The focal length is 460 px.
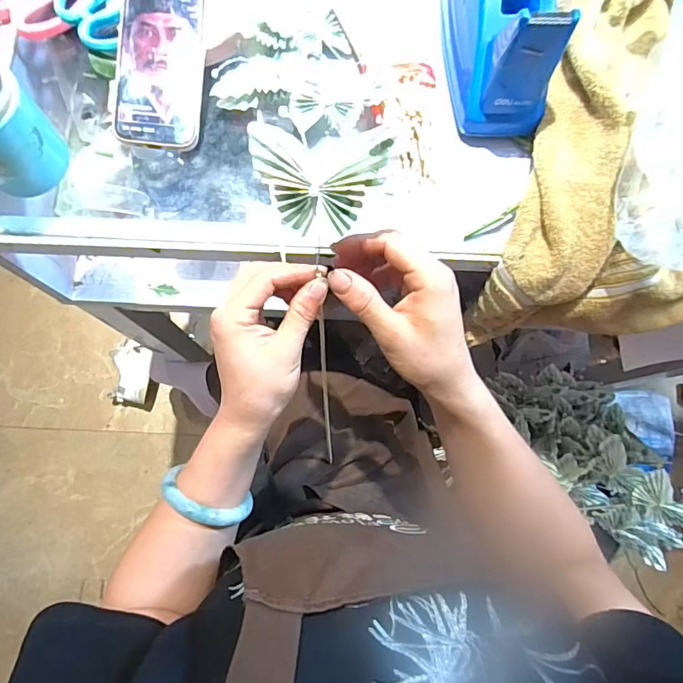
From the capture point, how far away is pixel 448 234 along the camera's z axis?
0.41 metres

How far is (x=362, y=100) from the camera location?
0.41 metres

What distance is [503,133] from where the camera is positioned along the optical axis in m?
0.42

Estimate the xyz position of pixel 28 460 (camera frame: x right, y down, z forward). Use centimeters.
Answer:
(-74.1, 28.2, 104.0)

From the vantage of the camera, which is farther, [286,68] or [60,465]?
[60,465]

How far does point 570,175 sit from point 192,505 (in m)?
0.39

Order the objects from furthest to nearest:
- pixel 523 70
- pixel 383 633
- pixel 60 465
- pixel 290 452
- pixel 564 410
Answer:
pixel 60 465, pixel 564 410, pixel 290 452, pixel 523 70, pixel 383 633

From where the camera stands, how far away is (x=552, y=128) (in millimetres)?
405

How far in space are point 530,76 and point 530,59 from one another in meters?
0.02

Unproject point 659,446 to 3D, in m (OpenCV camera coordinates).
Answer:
(0.723, 0.243, 1.113)

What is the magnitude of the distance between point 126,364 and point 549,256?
93.1cm

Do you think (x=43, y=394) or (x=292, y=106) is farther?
(x=43, y=394)

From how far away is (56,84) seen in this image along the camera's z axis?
1.625 ft

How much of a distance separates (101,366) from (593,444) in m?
1.05

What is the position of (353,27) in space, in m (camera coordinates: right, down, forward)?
(0.009, -0.296, 0.445)

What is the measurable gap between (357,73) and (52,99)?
13.52 inches

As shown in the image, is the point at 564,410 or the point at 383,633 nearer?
the point at 383,633

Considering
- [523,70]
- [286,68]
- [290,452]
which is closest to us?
[523,70]

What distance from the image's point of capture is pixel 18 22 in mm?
421

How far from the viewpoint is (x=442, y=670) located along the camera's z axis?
24.4 centimetres

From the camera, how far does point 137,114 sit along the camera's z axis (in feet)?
1.30

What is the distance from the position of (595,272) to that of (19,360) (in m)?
1.23

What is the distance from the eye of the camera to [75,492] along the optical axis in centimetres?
103.7
